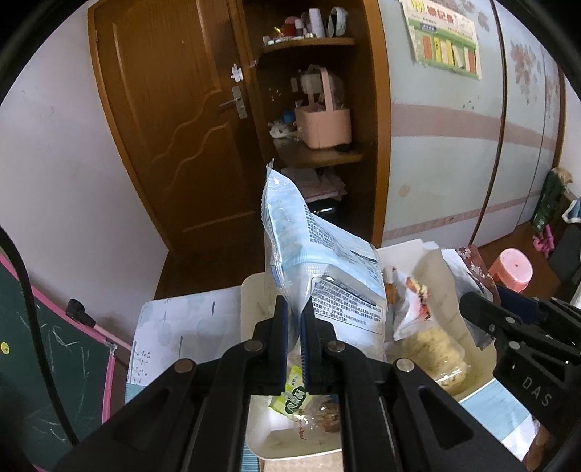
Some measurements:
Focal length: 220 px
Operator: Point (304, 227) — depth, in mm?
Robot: 120 mm.
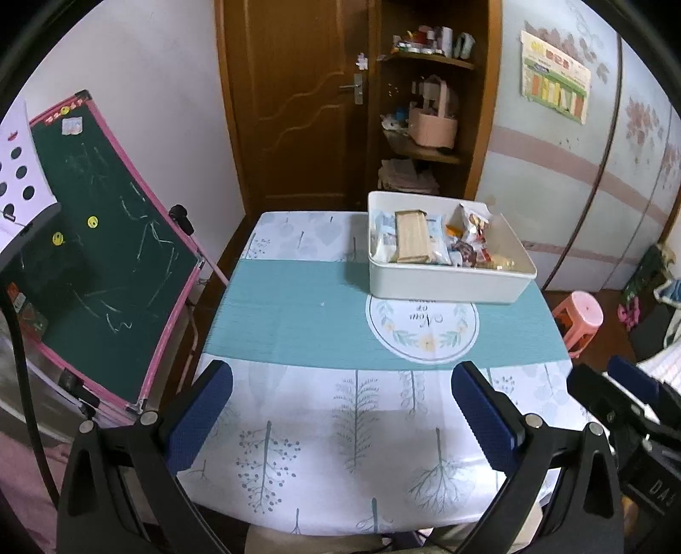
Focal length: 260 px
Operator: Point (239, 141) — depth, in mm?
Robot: 1401 mm.
